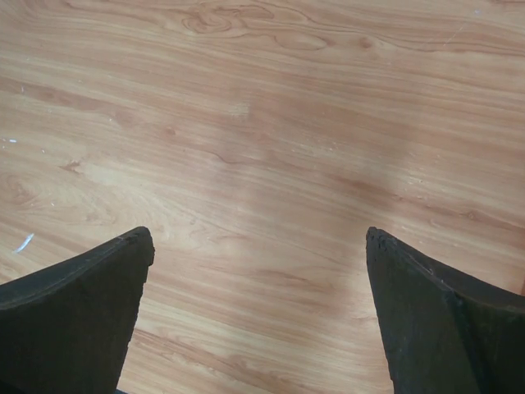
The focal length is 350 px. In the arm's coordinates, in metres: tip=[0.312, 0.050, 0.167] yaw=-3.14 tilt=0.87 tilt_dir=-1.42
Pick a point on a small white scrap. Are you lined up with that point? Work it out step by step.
Small white scrap: pixel (32, 234)
Spot straight below the gripper: (296, 212)
Offset right in the image ≈ -0.273 m
Offset up in the image ≈ -0.026 m
Image right, in the arm's axes = (cos(yaw), sin(yaw)) = (cos(-3.14), sin(-3.14)) = (-1.000, -0.002)
Image up, in the arm's axes = (-sin(yaw), cos(yaw)) = (0.002, -1.000)
Move = offset right × image right + offset up × image up = -0.273 × (-1.000, -0.002) + (-0.026) × (0.002, -1.000) = (0.273, 0.027) m
Target = tip + move = (0.312, 0.050) + (0.273, 0.027) = (0.585, 0.077) m
Distance to move = √(0.273² + 0.027²) = 0.274 m
Lined up (within 0.02 m)? 0.274 ≥ 0.02, so no
